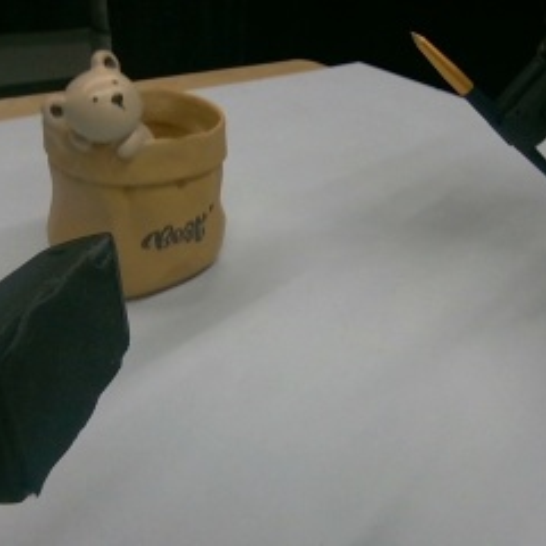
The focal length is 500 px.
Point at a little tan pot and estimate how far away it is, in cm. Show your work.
Location: (144, 199)
Edge pixels: (53, 197), (219, 189)
Span in the image = √((219 - 53)² + (197 - 189)²) = 166 px
Real span ≈ 7.2 cm
Distance = focal length × real span / span in the image = 500 × 7.2 / 166 = 21.7 cm
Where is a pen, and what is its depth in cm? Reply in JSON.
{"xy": [492, 119], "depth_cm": 25.8}
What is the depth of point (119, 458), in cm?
17.0
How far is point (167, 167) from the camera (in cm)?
20.7
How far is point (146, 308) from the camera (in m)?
0.234
